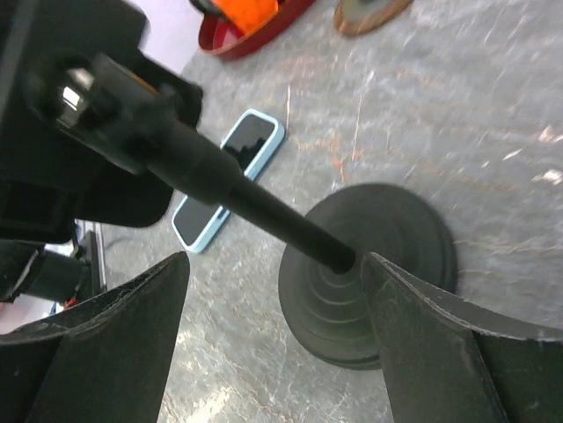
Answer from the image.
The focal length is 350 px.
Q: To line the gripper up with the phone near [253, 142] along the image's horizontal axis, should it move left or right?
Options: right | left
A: left
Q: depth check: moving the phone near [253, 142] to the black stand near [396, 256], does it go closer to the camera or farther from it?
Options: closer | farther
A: closer
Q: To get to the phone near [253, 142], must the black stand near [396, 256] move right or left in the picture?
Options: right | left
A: left
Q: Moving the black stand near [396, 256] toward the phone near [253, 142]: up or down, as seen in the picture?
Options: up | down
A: up
